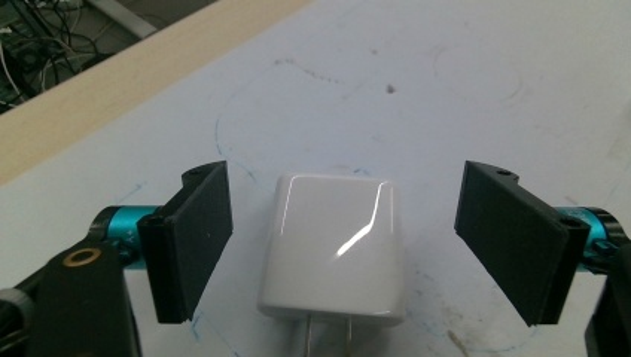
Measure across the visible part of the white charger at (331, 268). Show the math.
Real size ≈ 5.0 cm
Edge pixels: (331, 176), (331, 320)
Size in pixels = 320 - 176 = 144 px
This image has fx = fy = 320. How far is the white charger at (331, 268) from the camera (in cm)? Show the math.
Depth = focal length · real size / size in pixels = 320 · 5.0 / 144 = 11.1 cm
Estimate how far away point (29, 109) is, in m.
0.204
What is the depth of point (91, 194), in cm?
15.0
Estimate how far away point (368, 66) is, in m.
0.194
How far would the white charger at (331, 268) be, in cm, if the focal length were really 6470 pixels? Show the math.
Depth = focal length · real size / size in pixels = 6470 · 5.0 / 144 = 224.7 cm
